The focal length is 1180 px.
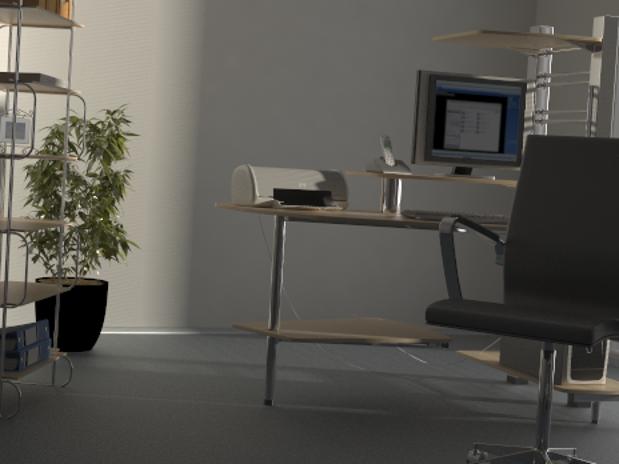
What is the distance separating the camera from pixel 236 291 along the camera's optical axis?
618 centimetres

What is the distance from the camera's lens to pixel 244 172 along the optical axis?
451cm

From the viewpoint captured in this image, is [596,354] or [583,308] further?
[596,354]

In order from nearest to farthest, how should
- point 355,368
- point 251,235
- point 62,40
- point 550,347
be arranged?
point 550,347 < point 355,368 < point 62,40 < point 251,235

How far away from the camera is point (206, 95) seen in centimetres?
603

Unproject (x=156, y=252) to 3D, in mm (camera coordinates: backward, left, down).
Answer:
(-6000, 776, 104)

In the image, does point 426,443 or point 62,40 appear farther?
point 62,40

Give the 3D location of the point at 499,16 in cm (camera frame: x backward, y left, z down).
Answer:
(-662, -106, -121)

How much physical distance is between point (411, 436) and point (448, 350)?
2.05 m

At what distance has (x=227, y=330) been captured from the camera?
615 centimetres

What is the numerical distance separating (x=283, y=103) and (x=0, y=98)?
1796mm

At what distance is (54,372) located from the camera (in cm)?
452

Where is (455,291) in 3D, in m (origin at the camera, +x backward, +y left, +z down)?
(-3.49, -0.43, 0.17)

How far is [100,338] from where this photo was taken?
18.9 ft

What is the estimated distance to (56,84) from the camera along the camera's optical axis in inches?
170

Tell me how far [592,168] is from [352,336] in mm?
1185

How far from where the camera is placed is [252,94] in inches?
241

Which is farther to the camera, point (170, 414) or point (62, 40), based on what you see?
point (62, 40)

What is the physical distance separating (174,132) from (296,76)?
73cm

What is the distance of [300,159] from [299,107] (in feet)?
0.90

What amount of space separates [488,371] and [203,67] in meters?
2.09

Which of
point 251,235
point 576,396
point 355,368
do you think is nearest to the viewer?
point 576,396

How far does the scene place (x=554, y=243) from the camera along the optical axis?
3.62 metres
